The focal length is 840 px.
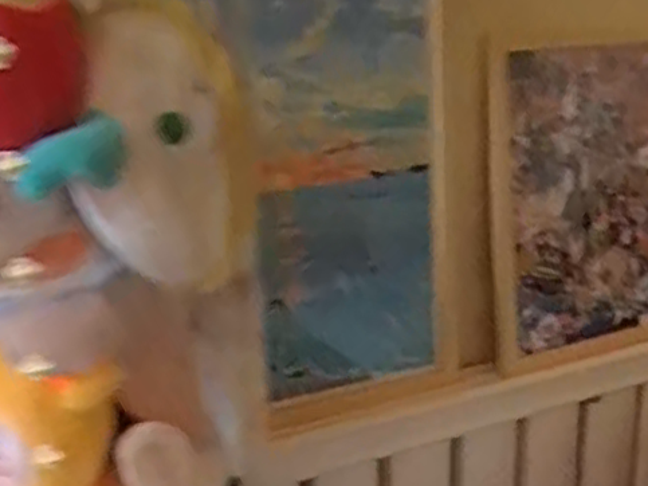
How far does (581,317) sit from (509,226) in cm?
17.2

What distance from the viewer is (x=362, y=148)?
0.933m

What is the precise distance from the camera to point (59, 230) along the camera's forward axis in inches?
19.89

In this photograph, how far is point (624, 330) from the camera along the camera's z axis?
1107 mm

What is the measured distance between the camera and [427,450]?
0.996 meters

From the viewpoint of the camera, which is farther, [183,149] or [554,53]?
[554,53]

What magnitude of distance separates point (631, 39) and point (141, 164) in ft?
2.636

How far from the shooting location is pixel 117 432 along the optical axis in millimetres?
532

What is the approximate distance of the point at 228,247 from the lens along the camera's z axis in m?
0.555

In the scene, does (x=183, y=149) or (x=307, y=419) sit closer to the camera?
(x=183, y=149)

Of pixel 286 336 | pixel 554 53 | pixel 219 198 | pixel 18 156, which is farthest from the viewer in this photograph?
pixel 554 53

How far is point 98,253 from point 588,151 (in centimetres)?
71.4

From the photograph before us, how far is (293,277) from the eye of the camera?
0.896 meters

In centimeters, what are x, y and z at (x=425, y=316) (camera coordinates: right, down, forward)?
(12.3, 8.9, 101.4)

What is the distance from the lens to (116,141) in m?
0.463

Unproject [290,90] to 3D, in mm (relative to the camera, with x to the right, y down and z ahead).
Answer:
(-35, -159, 881)

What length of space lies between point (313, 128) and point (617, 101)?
425mm

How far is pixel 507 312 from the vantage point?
3.398 ft

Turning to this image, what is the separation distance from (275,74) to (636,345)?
616 millimetres

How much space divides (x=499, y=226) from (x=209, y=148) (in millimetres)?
567

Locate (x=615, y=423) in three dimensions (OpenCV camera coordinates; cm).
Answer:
(39.7, 24.6, 113.4)

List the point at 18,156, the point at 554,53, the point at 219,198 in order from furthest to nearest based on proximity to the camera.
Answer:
the point at 554,53 > the point at 219,198 > the point at 18,156

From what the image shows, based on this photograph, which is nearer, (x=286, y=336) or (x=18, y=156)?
(x=18, y=156)
